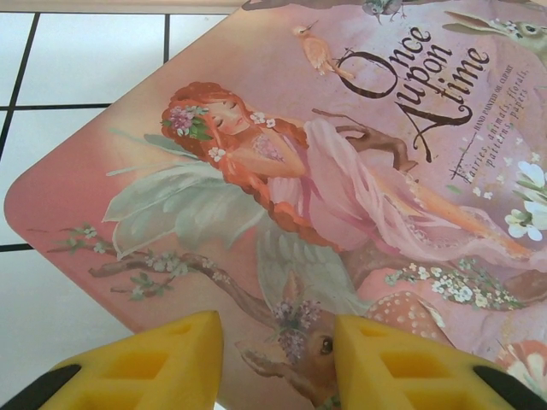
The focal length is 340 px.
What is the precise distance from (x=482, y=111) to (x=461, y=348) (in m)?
0.095

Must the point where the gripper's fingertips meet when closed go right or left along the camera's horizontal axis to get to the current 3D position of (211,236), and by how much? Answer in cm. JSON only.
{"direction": "left", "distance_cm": 2.0}

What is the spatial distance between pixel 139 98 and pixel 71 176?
39 mm

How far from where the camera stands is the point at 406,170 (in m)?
0.121

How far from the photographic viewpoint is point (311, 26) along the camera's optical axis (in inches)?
6.02

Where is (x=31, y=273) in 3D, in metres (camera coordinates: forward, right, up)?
(0.176, -0.127, -0.035)

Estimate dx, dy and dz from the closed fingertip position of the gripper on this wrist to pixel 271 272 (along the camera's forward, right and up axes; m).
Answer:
(0.008, -0.002, 0.014)

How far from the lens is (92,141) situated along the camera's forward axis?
11.8cm

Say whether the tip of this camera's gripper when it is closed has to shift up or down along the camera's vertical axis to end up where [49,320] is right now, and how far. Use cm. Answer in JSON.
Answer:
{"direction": "down", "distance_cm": 2.3}

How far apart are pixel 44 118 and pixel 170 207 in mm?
170

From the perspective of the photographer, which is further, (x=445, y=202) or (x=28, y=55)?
(x=28, y=55)

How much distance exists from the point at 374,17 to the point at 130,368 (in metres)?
0.169

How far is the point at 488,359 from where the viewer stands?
0.095 meters

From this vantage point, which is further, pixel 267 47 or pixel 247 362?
pixel 267 47

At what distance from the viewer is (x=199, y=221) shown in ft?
0.353

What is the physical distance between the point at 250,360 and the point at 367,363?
0.119 ft

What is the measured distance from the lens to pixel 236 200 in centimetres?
11.2

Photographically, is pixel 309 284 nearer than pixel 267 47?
Yes

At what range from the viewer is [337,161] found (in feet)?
0.392

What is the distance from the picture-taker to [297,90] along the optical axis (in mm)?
135

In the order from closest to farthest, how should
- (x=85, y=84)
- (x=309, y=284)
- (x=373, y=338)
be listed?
1. (x=373, y=338)
2. (x=309, y=284)
3. (x=85, y=84)

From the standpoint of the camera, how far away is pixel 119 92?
23.3 cm

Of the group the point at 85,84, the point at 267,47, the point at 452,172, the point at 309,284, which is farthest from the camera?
the point at 85,84

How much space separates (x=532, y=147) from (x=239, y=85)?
4.61 inches

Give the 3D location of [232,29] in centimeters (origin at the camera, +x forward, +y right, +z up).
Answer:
(15.0, -1.8, 7.9)

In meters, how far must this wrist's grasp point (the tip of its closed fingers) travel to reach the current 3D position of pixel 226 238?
0.031

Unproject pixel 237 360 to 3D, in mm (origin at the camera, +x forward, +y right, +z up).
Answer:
(90, -9, -41)
